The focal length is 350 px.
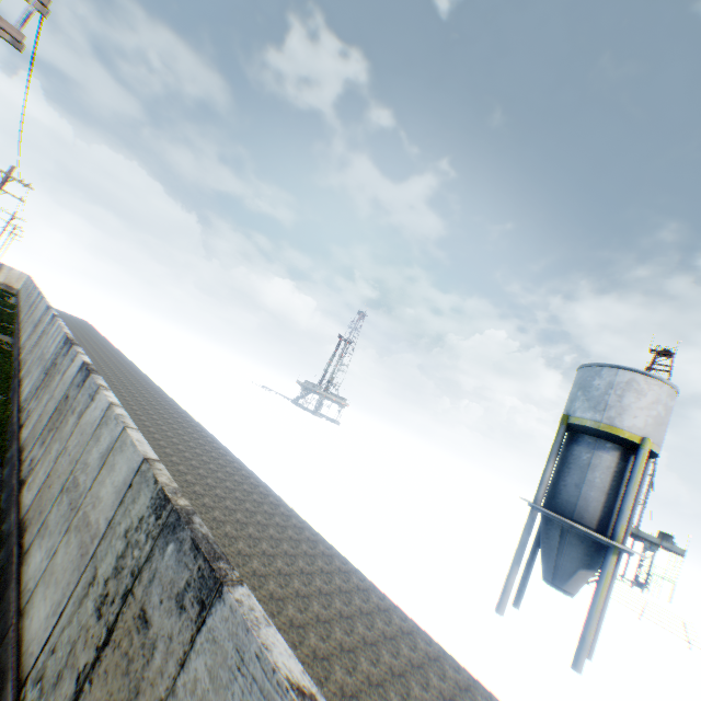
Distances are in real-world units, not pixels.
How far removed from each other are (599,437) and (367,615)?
42.7 feet

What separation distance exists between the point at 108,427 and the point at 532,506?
18.1 metres

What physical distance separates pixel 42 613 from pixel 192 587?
345 cm

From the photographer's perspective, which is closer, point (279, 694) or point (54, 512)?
point (279, 694)

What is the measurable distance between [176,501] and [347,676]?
740 centimetres

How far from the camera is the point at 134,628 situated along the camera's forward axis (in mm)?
3322

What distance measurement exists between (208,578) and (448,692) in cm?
996

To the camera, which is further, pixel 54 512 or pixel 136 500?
pixel 54 512

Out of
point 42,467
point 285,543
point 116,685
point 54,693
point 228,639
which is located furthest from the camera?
point 285,543

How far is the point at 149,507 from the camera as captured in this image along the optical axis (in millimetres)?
4043

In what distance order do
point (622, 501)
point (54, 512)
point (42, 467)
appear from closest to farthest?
1. point (54, 512)
2. point (42, 467)
3. point (622, 501)

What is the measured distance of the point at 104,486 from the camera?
5.05 metres

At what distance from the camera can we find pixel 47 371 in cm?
1162

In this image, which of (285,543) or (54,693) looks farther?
(285,543)

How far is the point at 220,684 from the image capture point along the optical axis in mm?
2469

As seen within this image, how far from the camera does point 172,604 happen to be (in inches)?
123

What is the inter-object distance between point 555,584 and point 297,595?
499 inches

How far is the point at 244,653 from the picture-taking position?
96.3 inches

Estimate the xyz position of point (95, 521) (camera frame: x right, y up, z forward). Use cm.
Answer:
(-346, -233, 477)

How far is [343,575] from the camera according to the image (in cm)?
1278

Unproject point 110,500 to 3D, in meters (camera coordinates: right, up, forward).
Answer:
(-3.27, -2.03, 4.77)

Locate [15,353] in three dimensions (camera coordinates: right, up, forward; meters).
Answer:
(-19.18, -0.16, 20.09)

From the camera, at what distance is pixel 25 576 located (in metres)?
5.54
